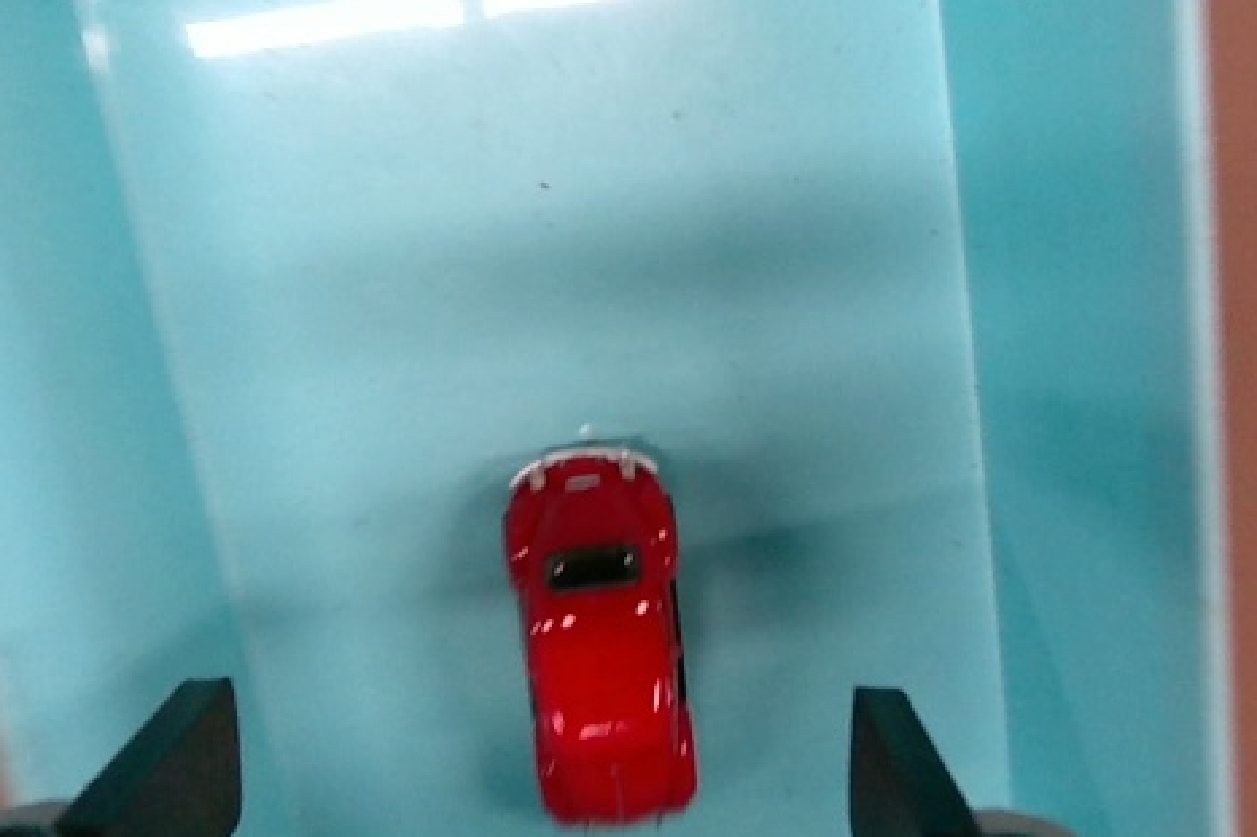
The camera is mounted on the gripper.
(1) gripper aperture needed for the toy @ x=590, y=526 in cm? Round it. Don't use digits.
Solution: Four centimetres.
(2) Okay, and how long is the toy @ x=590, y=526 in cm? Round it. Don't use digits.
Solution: Ten centimetres.
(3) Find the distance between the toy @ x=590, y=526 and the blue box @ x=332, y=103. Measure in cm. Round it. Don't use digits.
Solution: Thirteen centimetres.
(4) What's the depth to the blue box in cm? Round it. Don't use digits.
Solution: Twenty-seven centimetres.
